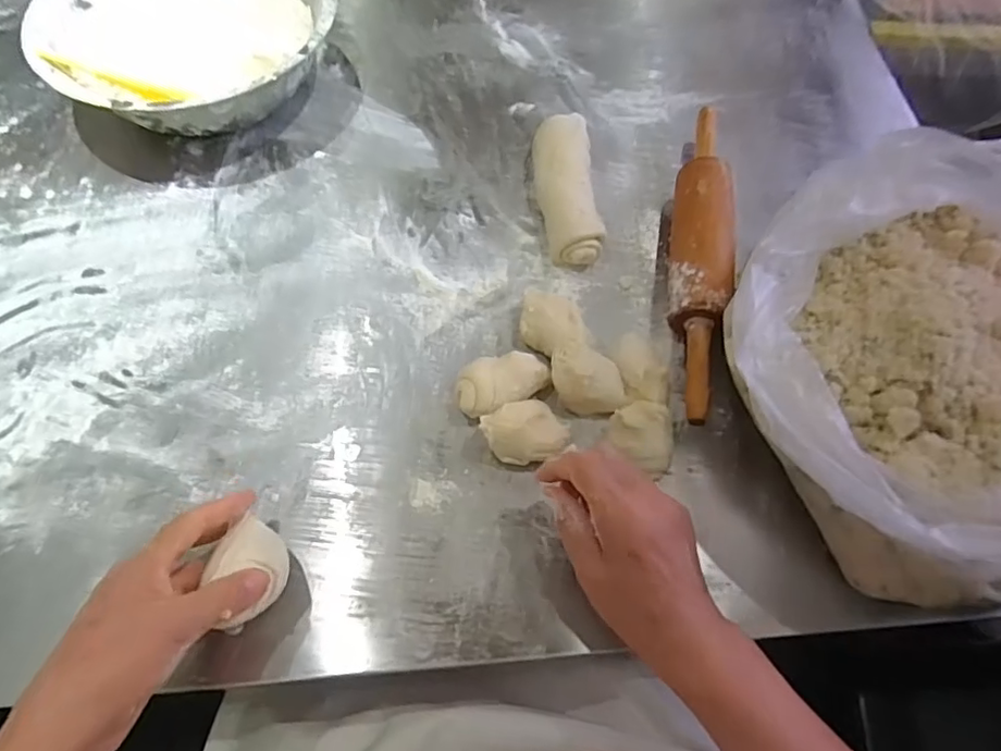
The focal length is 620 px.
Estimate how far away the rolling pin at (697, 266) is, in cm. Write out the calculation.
Edge pixels: (701, 107), (701, 424)
Actual span ≈ 28.2 cm
Apparent span = 424 − 107 = 317 px
Distance = focal length × actual span ÷ apparent span = 620 × 28.2 ÷ 317 = 55.2 cm
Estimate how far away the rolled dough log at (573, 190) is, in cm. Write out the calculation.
Edge pixels: (552, 115), (579, 267)
Actual span ≈ 14.7 cm
Apparent span = √((579 − 552)² + (267 − 115)²) = 154 px
Distance = focal length × actual span ÷ apparent span = 620 × 14.7 ÷ 154 = 59.2 cm
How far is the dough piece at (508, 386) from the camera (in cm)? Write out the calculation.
Edge pixels: (457, 400), (547, 365)
Actual span ≈ 7.8 cm
Apparent span = √((547 − 457)² + (400 − 365)²) = 97 px
Distance = focal length × actual span ÷ apparent span = 620 × 7.8 ÷ 97 = 49.9 cm
